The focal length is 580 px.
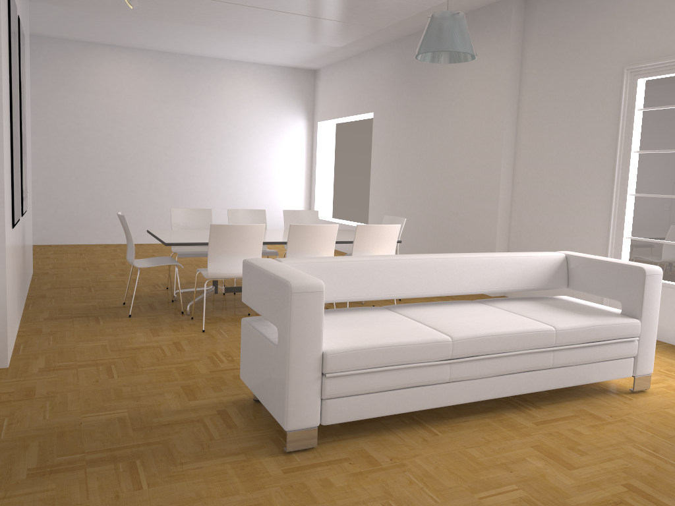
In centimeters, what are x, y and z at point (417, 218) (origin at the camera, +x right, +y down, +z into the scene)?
(117, -33, 851)

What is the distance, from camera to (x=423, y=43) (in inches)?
165

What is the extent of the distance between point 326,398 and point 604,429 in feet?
5.33

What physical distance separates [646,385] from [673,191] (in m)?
2.12

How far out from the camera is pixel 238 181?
11435mm

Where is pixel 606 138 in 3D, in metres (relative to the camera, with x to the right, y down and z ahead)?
(2.66, -1.01, 5.76)

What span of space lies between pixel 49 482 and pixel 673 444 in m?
3.09

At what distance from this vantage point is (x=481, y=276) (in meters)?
3.98

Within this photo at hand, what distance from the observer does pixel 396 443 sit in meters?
3.00

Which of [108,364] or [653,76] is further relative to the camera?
[653,76]

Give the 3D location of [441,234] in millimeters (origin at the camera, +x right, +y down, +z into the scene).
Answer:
(1417, -80, 7977)

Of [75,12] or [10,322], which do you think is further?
[75,12]

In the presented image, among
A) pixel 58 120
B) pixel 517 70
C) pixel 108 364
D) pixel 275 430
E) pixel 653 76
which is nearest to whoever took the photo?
pixel 275 430

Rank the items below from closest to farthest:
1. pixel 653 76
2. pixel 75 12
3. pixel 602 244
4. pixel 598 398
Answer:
1. pixel 598 398
2. pixel 653 76
3. pixel 602 244
4. pixel 75 12

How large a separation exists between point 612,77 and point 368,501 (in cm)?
493

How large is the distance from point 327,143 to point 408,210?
12.3ft

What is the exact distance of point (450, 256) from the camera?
3.90m

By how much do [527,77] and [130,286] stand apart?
5.19 metres

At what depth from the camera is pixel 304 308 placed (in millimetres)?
2757

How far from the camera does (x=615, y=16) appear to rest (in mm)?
5662

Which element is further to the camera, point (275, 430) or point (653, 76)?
point (653, 76)

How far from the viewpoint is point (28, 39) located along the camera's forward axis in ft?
22.3

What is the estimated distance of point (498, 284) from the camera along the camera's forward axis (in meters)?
4.04
